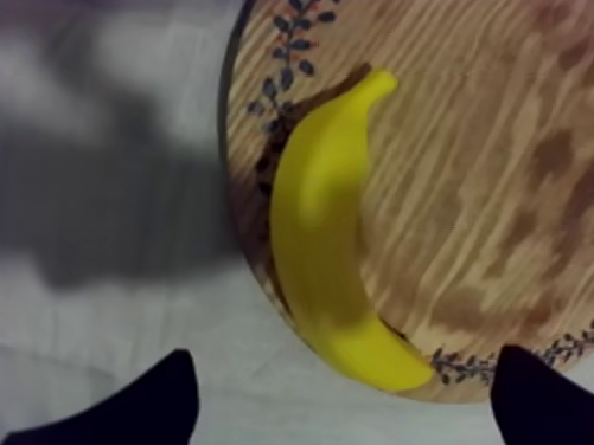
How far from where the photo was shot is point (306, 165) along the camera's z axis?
7.67 inches

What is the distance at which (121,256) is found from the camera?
8.48 inches

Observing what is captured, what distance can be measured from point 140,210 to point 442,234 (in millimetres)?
153

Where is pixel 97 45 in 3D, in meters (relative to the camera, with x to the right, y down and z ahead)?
(-0.092, -0.080, 0.183)

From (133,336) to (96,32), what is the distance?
15.5cm

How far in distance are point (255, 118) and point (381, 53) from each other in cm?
6.5

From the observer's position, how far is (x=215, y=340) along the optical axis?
0.784 ft

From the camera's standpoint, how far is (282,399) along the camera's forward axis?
0.846 feet

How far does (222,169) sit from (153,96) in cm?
4.7

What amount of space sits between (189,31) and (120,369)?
0.18m

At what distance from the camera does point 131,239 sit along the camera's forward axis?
21.4 cm

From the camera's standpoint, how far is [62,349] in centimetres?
22.5

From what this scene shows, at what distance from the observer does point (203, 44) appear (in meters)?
0.19

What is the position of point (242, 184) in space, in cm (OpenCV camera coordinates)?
(-2.5, -1.7, 20.6)

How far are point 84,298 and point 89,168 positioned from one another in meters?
0.07

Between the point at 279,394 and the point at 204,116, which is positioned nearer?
the point at 204,116

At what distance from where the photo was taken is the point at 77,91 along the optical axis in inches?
7.40

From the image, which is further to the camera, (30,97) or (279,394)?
(279,394)

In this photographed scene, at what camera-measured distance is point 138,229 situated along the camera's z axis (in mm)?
213

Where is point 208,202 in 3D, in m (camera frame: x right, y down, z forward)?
(-0.042, -0.009, 0.215)

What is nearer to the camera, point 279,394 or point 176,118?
point 176,118
